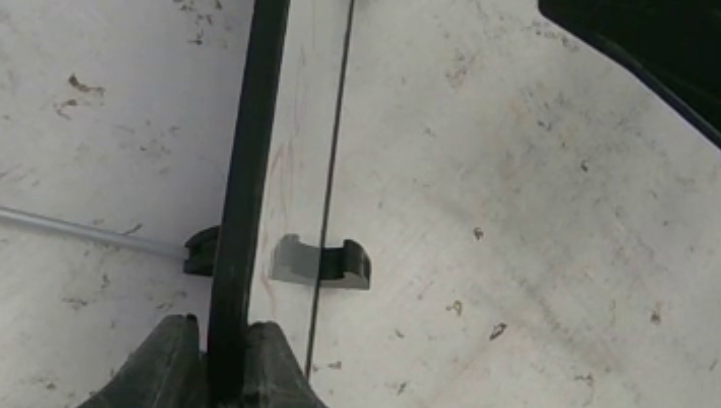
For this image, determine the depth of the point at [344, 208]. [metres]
0.376 m

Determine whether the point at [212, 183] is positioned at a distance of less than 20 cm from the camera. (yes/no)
no

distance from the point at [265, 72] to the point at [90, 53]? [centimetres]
22.2 cm

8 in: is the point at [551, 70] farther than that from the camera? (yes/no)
yes

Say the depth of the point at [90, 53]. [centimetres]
33.6 cm

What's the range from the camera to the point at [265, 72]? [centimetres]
13.7 cm

